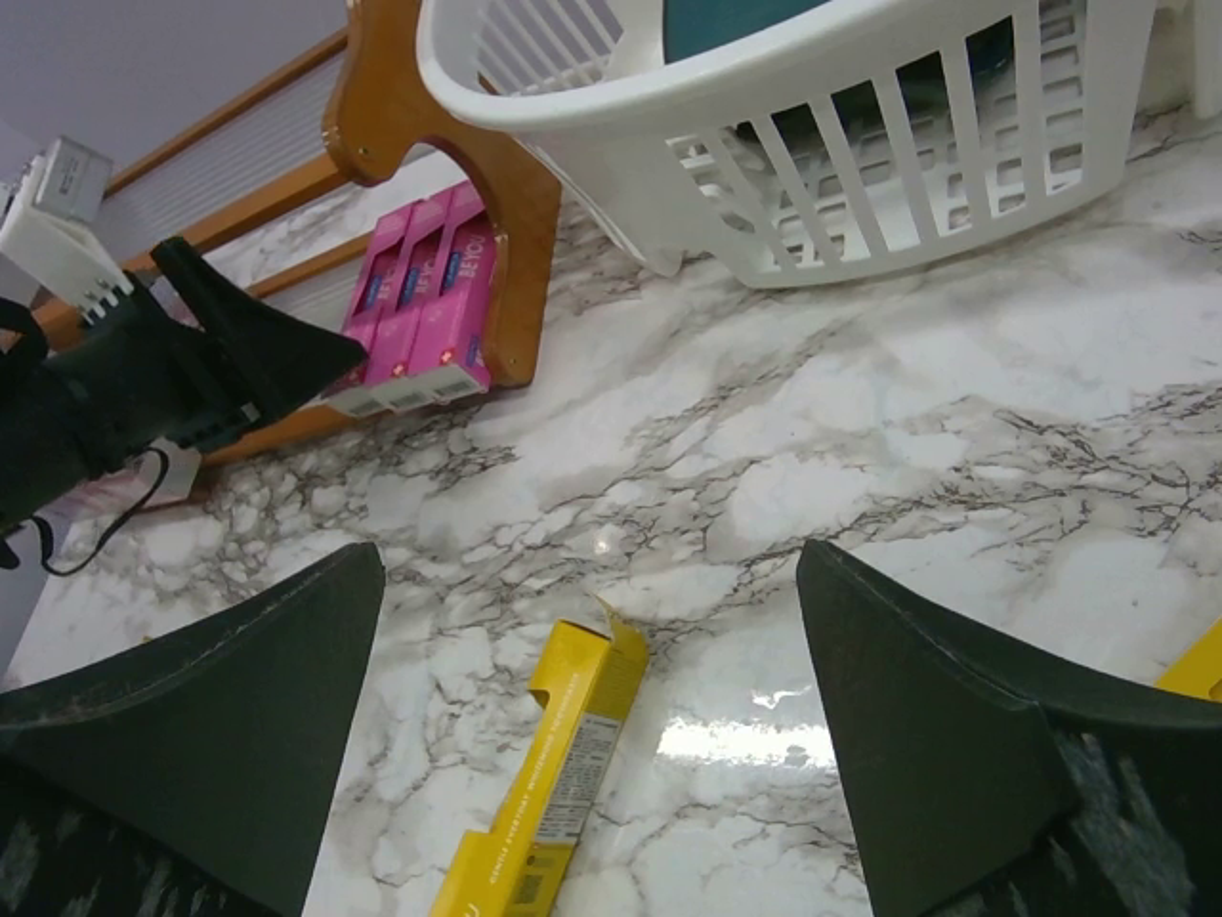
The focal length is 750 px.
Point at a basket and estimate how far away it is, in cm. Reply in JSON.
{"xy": [684, 153], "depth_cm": 30.8}
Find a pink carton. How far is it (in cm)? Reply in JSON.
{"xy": [447, 367], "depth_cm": 42.4}
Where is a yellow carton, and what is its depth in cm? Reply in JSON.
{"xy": [506, 870], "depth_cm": 29.6}
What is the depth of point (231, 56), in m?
0.630
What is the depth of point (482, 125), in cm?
31.3
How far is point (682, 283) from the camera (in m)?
0.437
